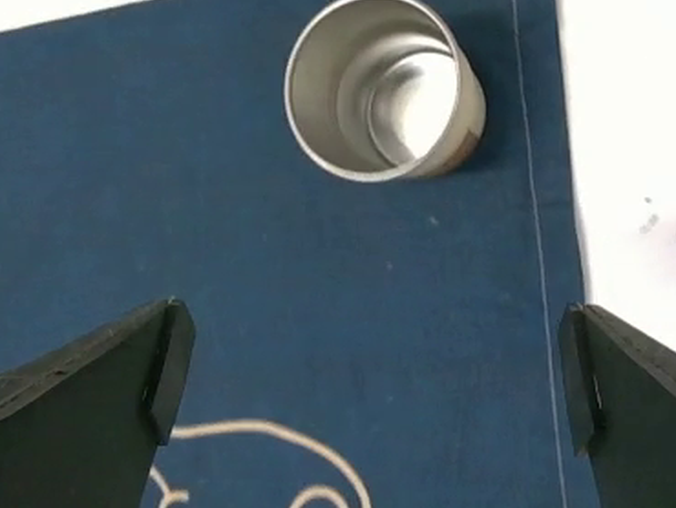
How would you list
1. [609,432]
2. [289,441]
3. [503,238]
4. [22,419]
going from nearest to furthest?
[22,419] < [609,432] < [503,238] < [289,441]

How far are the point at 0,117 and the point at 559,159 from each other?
0.348 metres

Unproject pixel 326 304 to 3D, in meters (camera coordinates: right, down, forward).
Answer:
(-0.006, 0.027, 0.390)

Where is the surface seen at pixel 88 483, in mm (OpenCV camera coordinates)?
(-38, 35, 114)

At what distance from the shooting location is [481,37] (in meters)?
0.353

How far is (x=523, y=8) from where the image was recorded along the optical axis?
34.5 cm

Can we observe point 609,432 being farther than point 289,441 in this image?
No

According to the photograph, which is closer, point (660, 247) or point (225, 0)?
point (660, 247)

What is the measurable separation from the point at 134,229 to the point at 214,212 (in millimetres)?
55

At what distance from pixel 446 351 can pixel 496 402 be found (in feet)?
0.116

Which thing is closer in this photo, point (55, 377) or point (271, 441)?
point (55, 377)

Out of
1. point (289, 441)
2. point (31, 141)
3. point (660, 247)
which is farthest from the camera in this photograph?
point (31, 141)

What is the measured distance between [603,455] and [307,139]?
21.0 centimetres

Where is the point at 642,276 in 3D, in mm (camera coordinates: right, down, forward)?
(145, 11, 330)

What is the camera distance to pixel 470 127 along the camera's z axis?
1.082 ft

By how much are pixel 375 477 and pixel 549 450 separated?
9.3 cm

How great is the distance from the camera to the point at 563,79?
341 millimetres

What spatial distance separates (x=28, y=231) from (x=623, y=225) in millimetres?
354

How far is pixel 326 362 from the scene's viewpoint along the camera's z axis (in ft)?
1.284

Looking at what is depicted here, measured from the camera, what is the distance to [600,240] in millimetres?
337

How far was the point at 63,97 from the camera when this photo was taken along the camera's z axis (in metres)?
0.450

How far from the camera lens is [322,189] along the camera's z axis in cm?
38.9

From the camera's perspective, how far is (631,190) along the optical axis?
33.0cm
